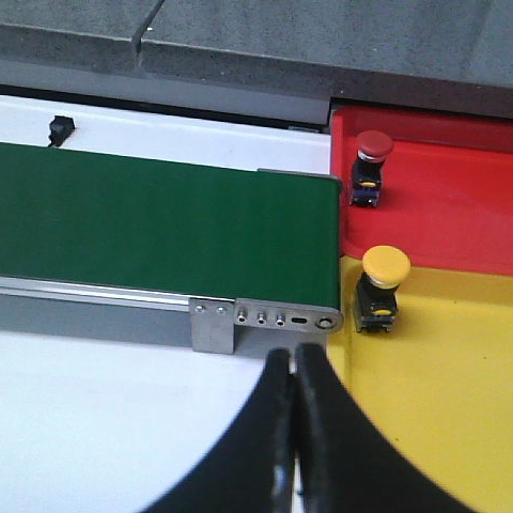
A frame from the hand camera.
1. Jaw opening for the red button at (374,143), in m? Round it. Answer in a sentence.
The breadth of the red button at (374,143) is about 0.03 metres.
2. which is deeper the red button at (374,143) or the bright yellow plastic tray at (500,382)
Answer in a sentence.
Of the pair the red button at (374,143) and the bright yellow plastic tray at (500,382), the one farther out is the red button.
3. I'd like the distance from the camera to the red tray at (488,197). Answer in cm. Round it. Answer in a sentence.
Measured from the camera, the red tray at (488,197) is 59 centimetres away.
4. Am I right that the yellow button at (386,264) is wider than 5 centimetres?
nope
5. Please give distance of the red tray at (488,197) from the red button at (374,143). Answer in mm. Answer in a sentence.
The red tray at (488,197) and the red button at (374,143) sit about 164 millimetres from each other.
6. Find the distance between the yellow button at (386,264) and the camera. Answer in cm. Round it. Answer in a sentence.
The z-distance from the camera to the yellow button at (386,264) is 41 centimetres.
